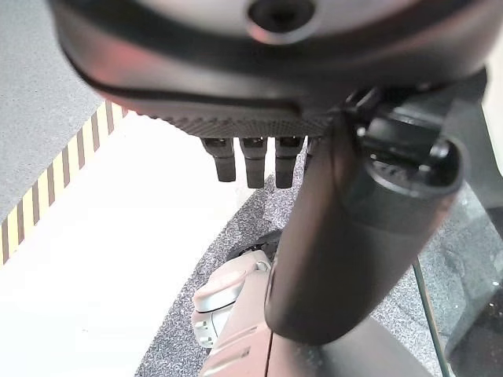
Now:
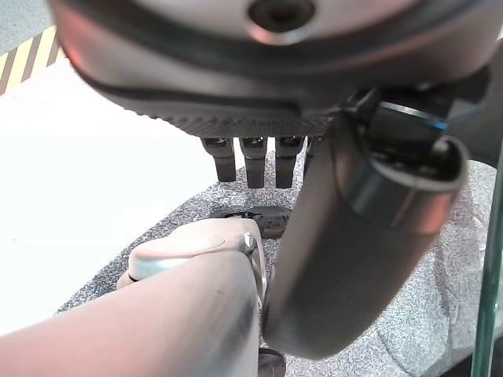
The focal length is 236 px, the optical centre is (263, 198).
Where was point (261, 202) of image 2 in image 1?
[263, 232]
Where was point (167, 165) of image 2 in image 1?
[180, 230]
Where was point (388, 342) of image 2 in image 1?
[411, 312]
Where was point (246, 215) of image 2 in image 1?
[255, 248]
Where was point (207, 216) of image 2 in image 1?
[225, 259]
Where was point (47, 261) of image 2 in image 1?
[115, 337]
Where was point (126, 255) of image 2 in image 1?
[173, 312]
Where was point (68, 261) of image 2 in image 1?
[131, 332]
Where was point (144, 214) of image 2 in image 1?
[176, 275]
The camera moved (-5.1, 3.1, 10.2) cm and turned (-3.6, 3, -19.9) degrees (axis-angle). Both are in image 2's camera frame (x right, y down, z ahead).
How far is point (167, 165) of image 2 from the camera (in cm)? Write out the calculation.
In image 1: (180, 230)
Lens distortion: small
With the camera's turn undone = (180, 230) rotated by (3.6, -3, 19.9) degrees = (163, 183)
Shift in y = 183 - 165 = 18 px
Pixels from centre = 183 - 198 = -15 px
Depth = (focal length × move down - pixels from centre × move ahead) / shift = (236 × 3.1 - (-15) × 10.2) / 18 = (731.6 - (-153)) / 18 = 884.6 / 18 = 49.1 cm
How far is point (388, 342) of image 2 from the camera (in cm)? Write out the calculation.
In image 1: (411, 312)
Lens distortion: small
With the camera's turn undone = (411, 312) rotated by (3.6, -3, 19.9) degrees = (348, 330)
Shift in x = 348 - 388 = -40 px
Pixels from centre = 348 - 263 = 85 px
Depth = (focal length × move right - pixels from centre × move ahead) / shift = (236 × (-5.1) - 85 × 10.2) / (-40) = (-1203.6 - 867) / (-40) = -2070.6 / (-40) = 51.8 cm
